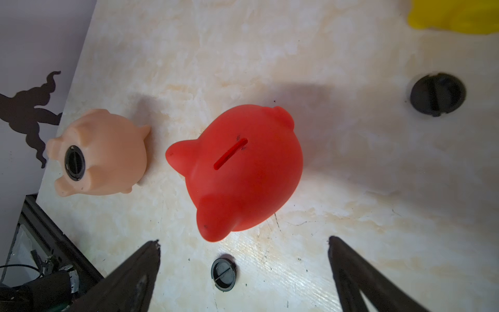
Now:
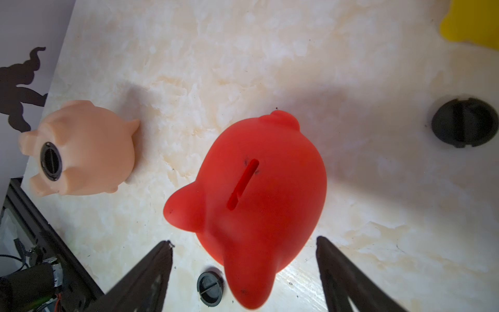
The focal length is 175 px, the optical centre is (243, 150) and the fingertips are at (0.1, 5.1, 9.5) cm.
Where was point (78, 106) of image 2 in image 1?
[97, 114]
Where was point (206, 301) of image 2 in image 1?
[221, 287]
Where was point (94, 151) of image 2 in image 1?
[113, 151]
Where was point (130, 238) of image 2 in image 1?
[144, 237]
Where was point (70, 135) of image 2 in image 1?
[92, 138]
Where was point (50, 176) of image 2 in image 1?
[73, 177]
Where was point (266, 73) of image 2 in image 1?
[263, 72]
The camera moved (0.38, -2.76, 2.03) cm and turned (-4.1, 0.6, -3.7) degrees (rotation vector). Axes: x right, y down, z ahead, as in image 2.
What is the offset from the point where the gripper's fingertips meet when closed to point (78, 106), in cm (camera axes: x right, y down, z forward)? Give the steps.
Same point in image 1: (97, 114)
Lens distortion: small
Without the rotation = (97, 114) rotated by (4.1, -0.6, 3.7) degrees = (94, 91)
Disparity in x = 94 − 78 = 16 px
Pixels from centre = 94 − 243 = -149 px
Depth = (focal length × move right − pixels from centre × move ahead) / disparity = (175 × 0.38 − (-149) × 2.03) / 16 = (66.5 − (-302.47)) / 16 = 368.97 / 16 = 23.1 cm
Right of the camera ≈ -21.8 cm
Down from the camera ≈ -5.3 cm
Offset = (right, down, depth) − fingertips = (-21.8, -5.3, 23.1) − (0.1, 5.1, 9.5) = (-21.9, -10.4, 13.6) cm
Between the fingers? no
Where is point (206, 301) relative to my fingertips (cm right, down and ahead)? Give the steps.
Same point in image 1: (221, 287)
Lens distortion: small
Without the rotation = (221, 287) rotated by (4.1, -0.6, 3.7) degrees = (212, 266)
Disparity in y = 266 − 301 = -35 px
Pixels from centre = 266 − 150 = 116 px
Depth = (focal length × move down − pixels from centre × move ahead) / disparity = (175 × (-2.76) − 116 × 2.03) / (-35) = (-483 − 235.48) / (-35) = -718.48 / (-35) = 20.5 cm
Right of the camera ≈ -4.3 cm
Down from the camera ≈ 16.6 cm
Offset = (right, down, depth) − fingertips = (-4.3, 16.6, 20.5) − (0.1, 5.1, 9.5) = (-4.4, 11.5, 11.0) cm
Between the fingers? no
